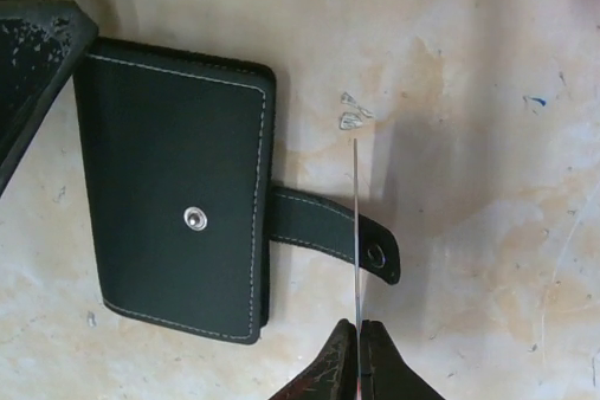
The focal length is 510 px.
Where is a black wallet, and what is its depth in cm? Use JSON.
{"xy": [175, 107], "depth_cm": 16.6}
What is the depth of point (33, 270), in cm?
24.6
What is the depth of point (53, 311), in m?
0.255
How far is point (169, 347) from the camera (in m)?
0.239
